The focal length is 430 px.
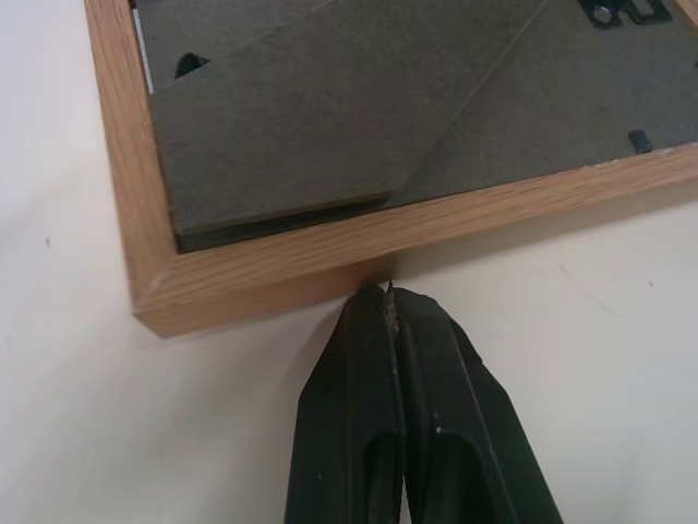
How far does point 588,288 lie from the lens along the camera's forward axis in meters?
0.105

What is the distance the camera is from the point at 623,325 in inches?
4.13

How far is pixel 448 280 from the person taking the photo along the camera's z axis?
0.098m

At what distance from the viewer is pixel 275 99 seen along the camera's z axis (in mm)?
85

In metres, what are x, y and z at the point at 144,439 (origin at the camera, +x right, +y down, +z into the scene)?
(-0.041, 0.035, 0.085)

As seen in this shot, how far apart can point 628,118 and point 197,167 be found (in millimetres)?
105

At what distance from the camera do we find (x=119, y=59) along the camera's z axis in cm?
8.9

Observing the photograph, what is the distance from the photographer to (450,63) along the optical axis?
9.9 centimetres

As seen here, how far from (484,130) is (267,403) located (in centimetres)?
7.6

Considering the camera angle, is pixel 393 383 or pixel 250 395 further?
pixel 250 395

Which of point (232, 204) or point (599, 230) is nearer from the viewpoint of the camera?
point (232, 204)

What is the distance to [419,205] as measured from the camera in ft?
0.287

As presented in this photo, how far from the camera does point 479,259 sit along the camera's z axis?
10.1cm

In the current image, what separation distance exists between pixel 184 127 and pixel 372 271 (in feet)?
0.150

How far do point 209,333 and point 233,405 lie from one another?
0.016 m

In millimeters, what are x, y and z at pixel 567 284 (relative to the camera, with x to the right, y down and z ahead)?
(53, 5, 104)

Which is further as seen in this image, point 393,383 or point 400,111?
point 400,111

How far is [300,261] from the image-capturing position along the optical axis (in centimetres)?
8.0

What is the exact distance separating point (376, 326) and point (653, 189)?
8.0cm

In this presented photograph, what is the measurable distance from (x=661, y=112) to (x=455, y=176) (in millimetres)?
64

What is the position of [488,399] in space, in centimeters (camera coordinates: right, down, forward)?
(2.1, 2.1, 6.5)
